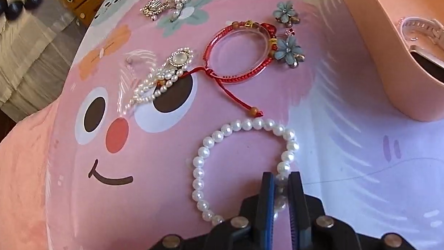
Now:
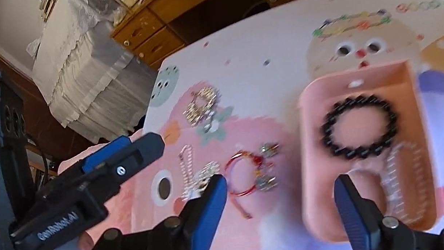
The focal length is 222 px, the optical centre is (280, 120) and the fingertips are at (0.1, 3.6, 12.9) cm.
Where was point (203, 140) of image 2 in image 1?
[167, 31]
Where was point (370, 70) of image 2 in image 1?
out of view
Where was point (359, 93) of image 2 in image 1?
out of view
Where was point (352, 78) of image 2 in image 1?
out of view
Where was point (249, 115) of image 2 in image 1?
out of view
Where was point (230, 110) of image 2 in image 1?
out of view
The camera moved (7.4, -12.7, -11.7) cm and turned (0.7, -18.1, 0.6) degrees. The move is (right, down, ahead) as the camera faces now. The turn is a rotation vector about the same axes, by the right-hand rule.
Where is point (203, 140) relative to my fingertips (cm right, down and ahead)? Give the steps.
Same point in image 1: (167, 31)
Lens distortion: too large to triangulate
Depth by eye ≈ 35.1 cm
Right of the camera ≈ -12.8 cm
Down from the camera ≈ 3.4 cm
Offset = (right, down, depth) - fingertips = (-12.8, 3.4, 35.1) - (0.1, 3.6, 12.9) = (-12.9, -0.2, 22.2) cm
Between the fingers? no
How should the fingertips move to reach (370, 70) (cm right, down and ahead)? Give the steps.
Same point in image 1: out of view, so can't triangulate
Depth by eye ≈ 22.7 cm
Right of the camera ≈ 10.0 cm
Down from the camera ≈ -5.5 cm
Offset = (right, down, depth) - fingertips = (10.0, -5.5, 22.7) - (0.1, 3.6, 12.9) = (9.9, -9.1, 9.8) cm
Between the fingers? no
